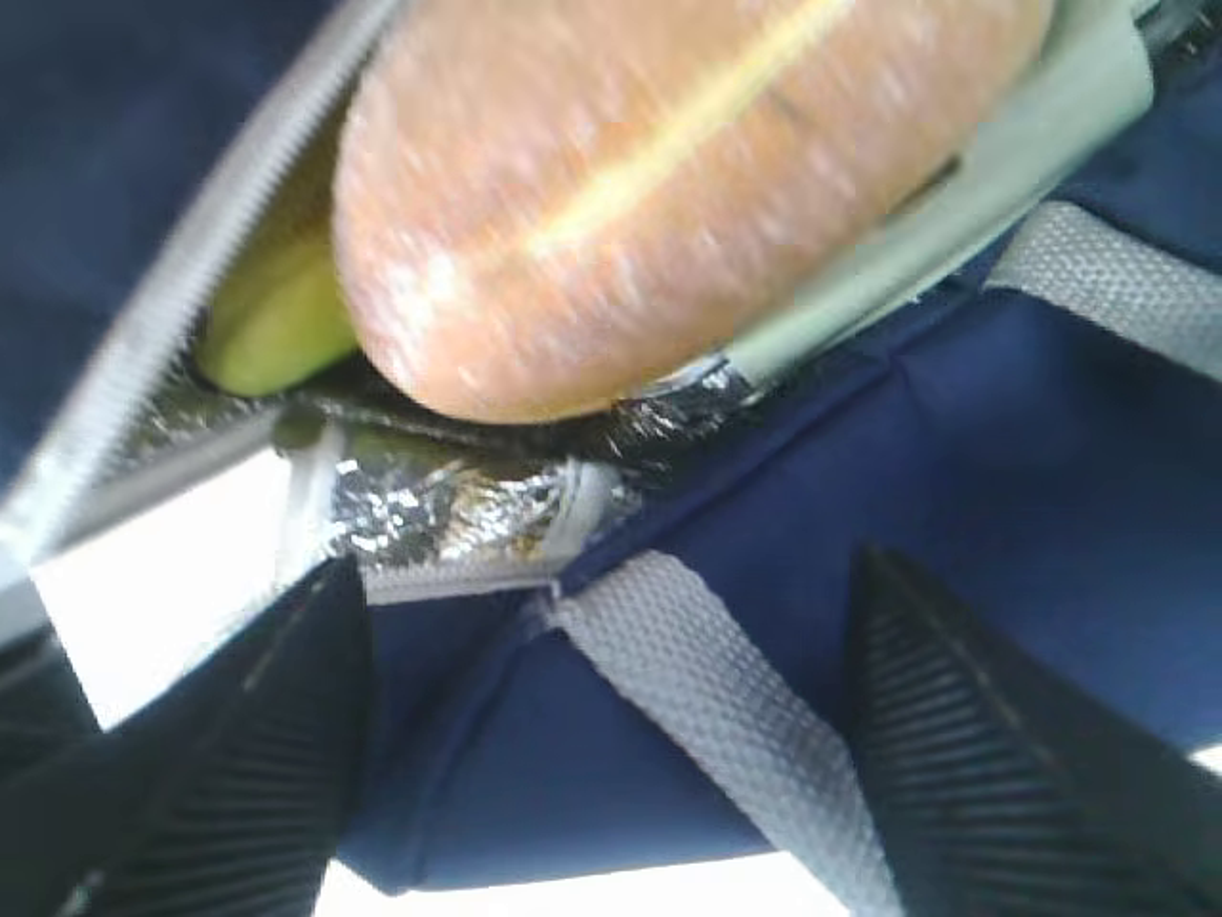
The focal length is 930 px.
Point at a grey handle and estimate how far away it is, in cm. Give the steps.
Pixel: (705, 709)
Opposite edges: (603, 579), (887, 862)
Size in the image = sqrt((887 - 603)^2 + (862 - 579)^2) = 401 px
Real size ≈ 4.5 cm
Depth = focal length * real size / size in the image = 930 * 4.5 / 401 = 10.4 cm
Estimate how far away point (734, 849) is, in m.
0.105
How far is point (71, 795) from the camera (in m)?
0.070
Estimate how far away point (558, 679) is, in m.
0.112
